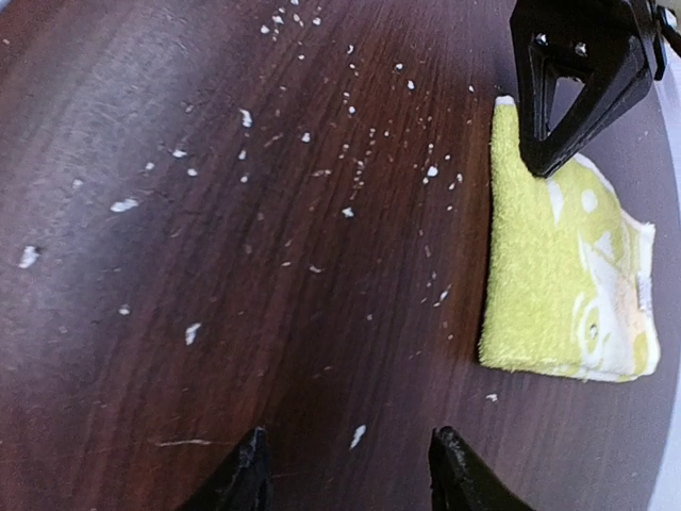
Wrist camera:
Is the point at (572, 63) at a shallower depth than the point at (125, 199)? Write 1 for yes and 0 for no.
0
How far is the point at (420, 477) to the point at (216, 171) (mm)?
roughly 133 mm
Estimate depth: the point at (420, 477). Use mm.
roughly 121 mm
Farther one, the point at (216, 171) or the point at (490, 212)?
the point at (490, 212)
